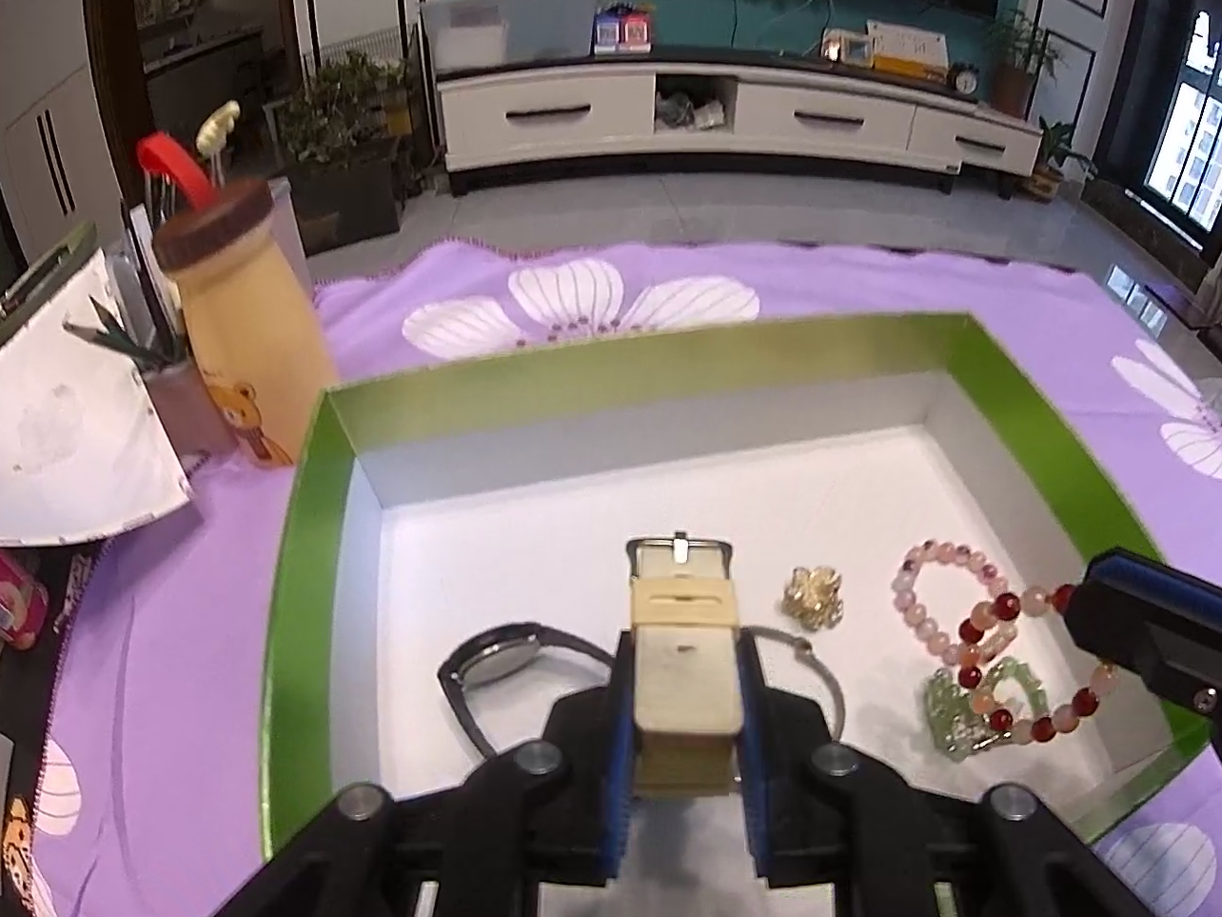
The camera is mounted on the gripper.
An arrow drawn on the photo from the yellow bear bottle at pixel <235, 321> to the black watch points which way horizontally, left or right?
right
If the black watch were in the middle of the frame, which direction, left or right, would the camera turn to put the yellow bear bottle at pixel <235, 321> there instead?
left
If a grasp were aimed at the exact centre of this view, on which side of the gold ornament would the gripper close, right or left?
left
Suppose the image were accidentally flipped top-to-bottom. On which side of centre would the gold ornament then be, left or right?
right
If y counts upward from the bottom of the image, does max(y of the yellow bear bottle at pixel <235, 321>, y of the gold ornament) equal the y of the yellow bear bottle at pixel <235, 321>?
yes
Say the green box at pixel <302, 560> is blown leftward. Does it drift toward the middle or the edge of the image?
the edge
